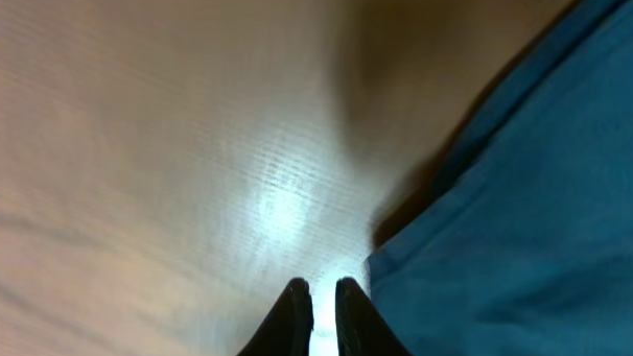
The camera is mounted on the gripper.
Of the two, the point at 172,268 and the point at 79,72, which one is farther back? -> the point at 172,268
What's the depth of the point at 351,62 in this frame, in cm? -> 14.7 centimeters
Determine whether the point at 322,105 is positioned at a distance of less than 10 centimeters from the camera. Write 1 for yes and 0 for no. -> 0
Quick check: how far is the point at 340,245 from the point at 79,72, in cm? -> 15.2 centimeters
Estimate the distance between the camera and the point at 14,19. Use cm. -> 16.0 centimeters
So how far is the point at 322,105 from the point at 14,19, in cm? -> 15.0 centimeters
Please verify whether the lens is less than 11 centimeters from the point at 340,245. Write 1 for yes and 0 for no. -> 0
